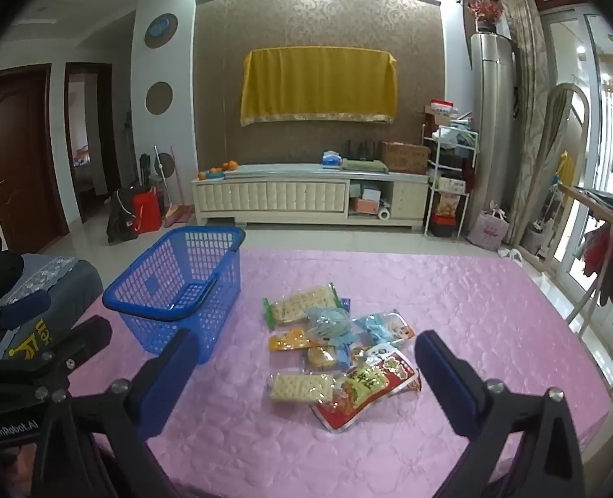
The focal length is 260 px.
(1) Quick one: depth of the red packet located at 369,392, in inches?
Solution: 10.6
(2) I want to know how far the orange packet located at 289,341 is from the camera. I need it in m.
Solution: 0.363
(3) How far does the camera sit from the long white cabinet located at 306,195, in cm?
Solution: 171.0
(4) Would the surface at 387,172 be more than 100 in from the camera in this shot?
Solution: No
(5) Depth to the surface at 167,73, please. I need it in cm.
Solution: 157.4
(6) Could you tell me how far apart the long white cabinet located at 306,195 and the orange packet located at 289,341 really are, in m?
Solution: 1.438
